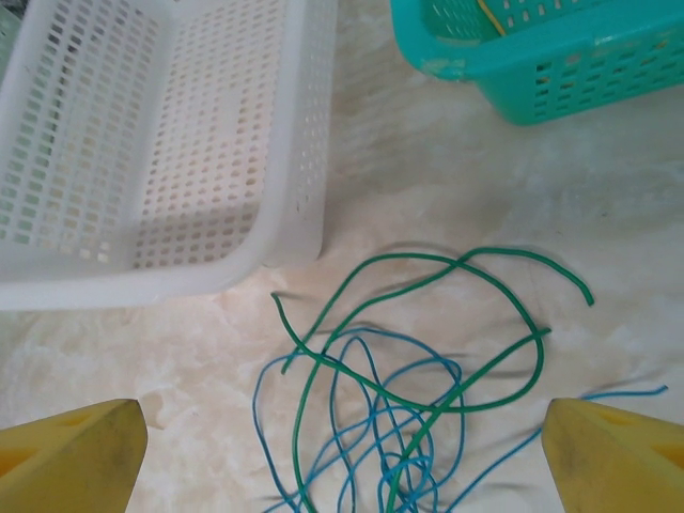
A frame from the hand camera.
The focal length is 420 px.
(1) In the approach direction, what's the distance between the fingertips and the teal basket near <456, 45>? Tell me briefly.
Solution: 0.102 m.
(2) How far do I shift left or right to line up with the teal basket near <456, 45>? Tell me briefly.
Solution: 0.042 m to the right or so.
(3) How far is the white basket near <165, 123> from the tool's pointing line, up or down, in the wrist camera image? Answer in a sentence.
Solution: Moving 0.020 m up aligns it.
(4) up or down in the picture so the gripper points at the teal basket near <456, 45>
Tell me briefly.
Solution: Needs to go up.
